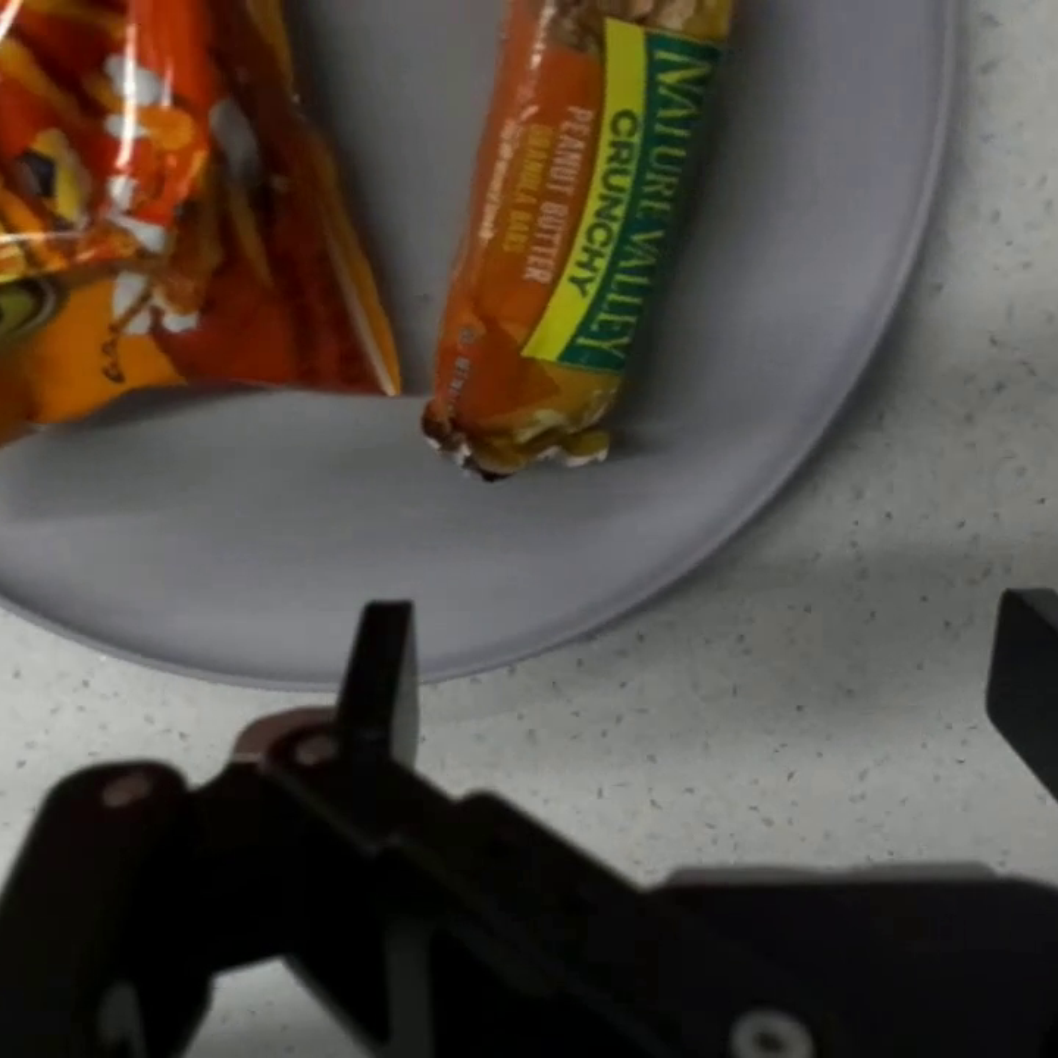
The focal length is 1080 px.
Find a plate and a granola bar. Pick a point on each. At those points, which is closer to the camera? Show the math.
Plate: at (260, 559), depth: about 26.9 cm
Granola bar: at (573, 221), depth: about 21.5 cm
Compare the depths: 21.5 < 26.9
Closer to the camera: granola bar
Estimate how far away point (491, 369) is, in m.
0.228
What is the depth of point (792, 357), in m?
0.249
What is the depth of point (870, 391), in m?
0.257
